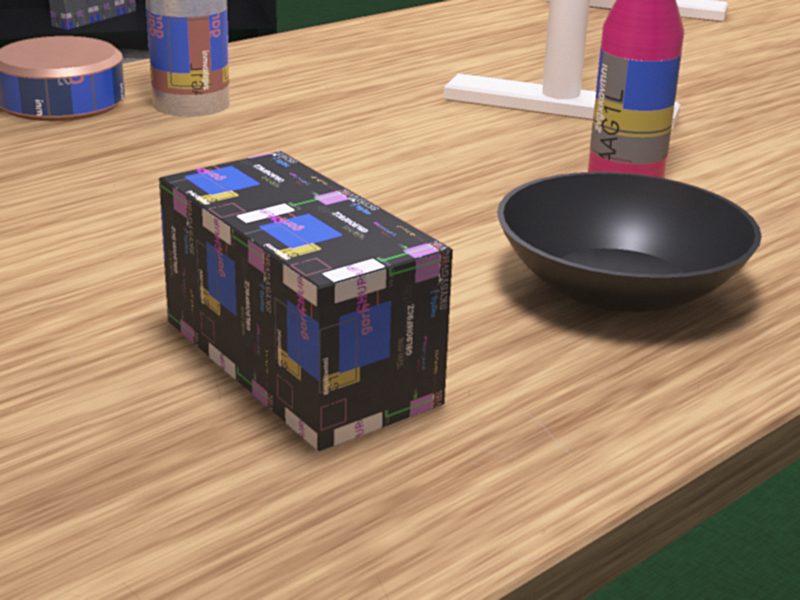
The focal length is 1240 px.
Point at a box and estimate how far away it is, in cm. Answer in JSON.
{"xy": [307, 294], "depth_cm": 45.6}
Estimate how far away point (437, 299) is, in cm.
48.7
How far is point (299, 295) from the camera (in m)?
0.461
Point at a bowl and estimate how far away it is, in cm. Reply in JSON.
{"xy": [627, 238], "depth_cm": 65.1}
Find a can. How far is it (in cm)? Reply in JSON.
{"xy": [60, 78], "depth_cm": 79.3}
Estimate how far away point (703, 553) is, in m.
1.817
